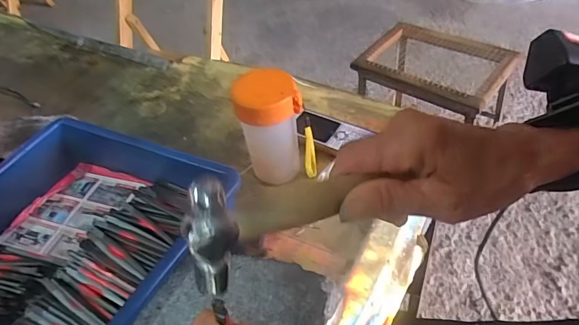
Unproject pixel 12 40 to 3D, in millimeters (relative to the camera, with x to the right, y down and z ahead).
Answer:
(-553, -242, 868)

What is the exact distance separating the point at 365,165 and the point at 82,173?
1.553ft

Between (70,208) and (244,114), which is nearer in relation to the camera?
(244,114)

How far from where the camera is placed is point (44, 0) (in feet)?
7.111

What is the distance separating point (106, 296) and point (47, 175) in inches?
9.12

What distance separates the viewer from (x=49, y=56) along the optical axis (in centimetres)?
81.7

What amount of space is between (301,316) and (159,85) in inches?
19.49

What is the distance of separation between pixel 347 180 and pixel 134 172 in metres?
0.394

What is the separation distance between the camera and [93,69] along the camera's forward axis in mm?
768

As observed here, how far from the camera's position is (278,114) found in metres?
0.455

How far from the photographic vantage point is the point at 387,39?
118.0 cm

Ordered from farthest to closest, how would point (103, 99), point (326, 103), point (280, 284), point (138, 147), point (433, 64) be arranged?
point (433, 64), point (103, 99), point (326, 103), point (138, 147), point (280, 284)

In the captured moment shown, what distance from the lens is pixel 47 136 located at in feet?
1.793

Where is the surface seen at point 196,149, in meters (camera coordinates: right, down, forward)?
(-0.130, -0.019, 0.609)

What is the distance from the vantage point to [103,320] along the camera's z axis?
0.404m

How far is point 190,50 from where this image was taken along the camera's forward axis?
2.190m

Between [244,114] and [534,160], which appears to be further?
[244,114]

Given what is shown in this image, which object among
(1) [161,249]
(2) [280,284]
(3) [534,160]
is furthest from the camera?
(1) [161,249]

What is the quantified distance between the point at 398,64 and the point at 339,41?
27.70 inches

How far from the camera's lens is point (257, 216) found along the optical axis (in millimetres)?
217

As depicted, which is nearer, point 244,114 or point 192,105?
point 244,114

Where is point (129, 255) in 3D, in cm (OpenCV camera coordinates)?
(-16.3, 9.4, 44.4)

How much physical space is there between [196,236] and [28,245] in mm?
410
